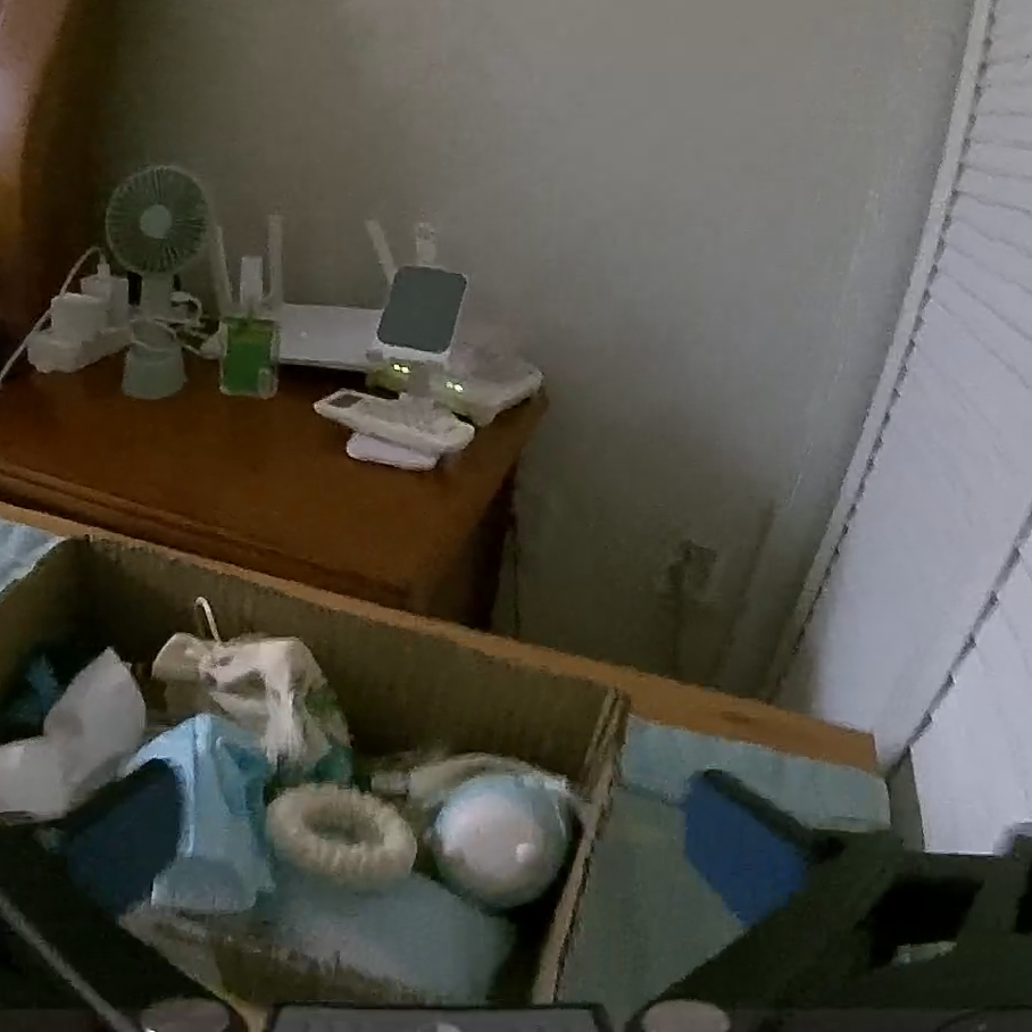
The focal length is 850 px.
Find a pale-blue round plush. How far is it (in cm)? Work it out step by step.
Position in the image: (501, 829)
Edges: (472, 898), (529, 779)
Apparent span = √((529 - 472)² + (898 - 779)²) = 132 px
Real span ≈ 4.2 cm
Distance from the camera = focal length · real span / apparent span = 850 · 4.2 / 132 = 27.0 cm
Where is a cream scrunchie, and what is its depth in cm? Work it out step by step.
Position in the image: (338, 833)
Edges: (267, 810), (414, 859)
Apparent span = √((414 - 267)² + (859 - 810)²) = 155 px
Real span ≈ 4.6 cm
Distance from the camera = focal length · real span / apparent span = 850 · 4.6 / 155 = 25.2 cm
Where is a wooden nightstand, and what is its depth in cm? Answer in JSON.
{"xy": [255, 484], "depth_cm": 62.4}
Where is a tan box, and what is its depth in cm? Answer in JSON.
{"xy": [407, 684], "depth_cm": 30.5}
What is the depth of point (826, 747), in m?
0.368
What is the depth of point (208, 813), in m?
0.221
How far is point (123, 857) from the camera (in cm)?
10.9
